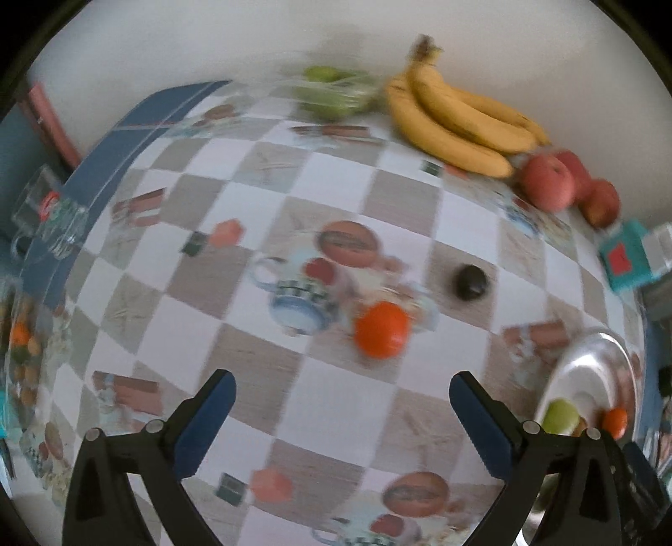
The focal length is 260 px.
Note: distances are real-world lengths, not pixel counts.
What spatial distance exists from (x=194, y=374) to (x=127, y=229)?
0.184 m

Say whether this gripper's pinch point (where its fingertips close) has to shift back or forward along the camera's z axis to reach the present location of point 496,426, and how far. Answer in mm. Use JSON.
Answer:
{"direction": "back", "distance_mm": 65}

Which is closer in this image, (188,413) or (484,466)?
(188,413)

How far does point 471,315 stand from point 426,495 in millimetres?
145

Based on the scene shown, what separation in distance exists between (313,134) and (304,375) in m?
0.249

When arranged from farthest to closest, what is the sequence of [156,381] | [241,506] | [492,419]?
[156,381] > [241,506] > [492,419]

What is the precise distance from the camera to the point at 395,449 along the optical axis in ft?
0.501

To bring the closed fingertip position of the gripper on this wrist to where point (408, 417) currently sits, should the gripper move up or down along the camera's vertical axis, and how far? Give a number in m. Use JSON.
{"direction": "down", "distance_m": 0.050}

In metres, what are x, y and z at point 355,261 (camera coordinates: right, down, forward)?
(0.011, -0.027, 0.199)

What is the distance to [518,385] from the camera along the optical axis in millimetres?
168

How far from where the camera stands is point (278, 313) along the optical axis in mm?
183

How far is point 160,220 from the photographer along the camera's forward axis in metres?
0.206

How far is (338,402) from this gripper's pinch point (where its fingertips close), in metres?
0.049

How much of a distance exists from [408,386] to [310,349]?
0.073 meters

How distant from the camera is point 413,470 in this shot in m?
0.147

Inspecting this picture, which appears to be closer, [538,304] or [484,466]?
[484,466]

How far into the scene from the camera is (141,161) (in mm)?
231

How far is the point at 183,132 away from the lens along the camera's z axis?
10.00 inches

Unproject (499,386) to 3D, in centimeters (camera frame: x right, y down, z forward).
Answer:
(12.6, 7.2, 16.8)

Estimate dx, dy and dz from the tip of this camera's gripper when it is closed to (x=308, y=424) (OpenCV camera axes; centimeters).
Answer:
(-2.1, 5.1, 2.7)

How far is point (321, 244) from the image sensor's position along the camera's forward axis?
0.664 feet

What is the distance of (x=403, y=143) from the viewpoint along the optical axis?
25.2cm

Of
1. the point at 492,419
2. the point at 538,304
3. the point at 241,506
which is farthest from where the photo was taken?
the point at 538,304

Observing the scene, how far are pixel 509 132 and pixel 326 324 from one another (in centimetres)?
27.4

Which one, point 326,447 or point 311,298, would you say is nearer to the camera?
point 326,447

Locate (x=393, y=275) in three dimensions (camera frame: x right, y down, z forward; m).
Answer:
(0.041, -0.016, 0.196)

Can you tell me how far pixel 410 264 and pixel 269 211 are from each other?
12.8 centimetres
